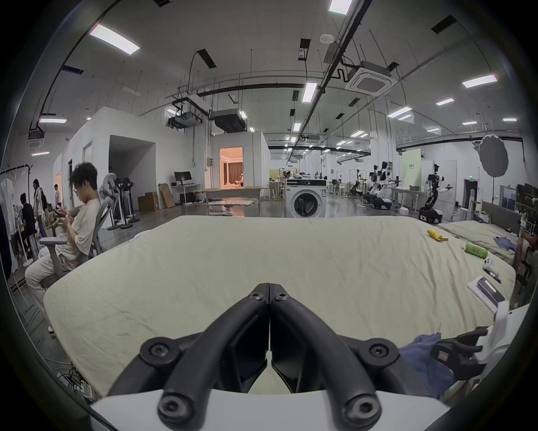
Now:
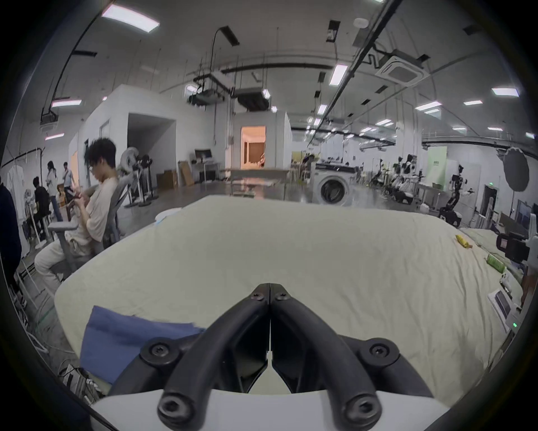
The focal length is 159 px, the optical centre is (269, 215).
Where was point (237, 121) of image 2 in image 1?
[215, 142]
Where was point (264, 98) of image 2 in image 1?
[240, 119]
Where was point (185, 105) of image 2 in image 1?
[164, 128]
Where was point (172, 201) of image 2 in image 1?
[153, 223]
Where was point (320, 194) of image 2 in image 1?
[294, 209]
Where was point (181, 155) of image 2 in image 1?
[162, 177]
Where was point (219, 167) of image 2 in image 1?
[199, 188]
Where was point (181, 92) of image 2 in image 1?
[160, 115]
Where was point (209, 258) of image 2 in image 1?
[169, 267]
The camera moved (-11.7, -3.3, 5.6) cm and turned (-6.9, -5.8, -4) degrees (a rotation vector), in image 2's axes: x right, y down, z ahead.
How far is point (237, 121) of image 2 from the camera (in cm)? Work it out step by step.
Match in image 1: (215, 142)
Lens distortion: too large to triangulate
Depth by eye: about 636.2 cm
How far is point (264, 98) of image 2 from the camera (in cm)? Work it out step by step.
Match in image 1: (240, 119)
Lens distortion: too large to triangulate
Depth by eye: about 498.7 cm
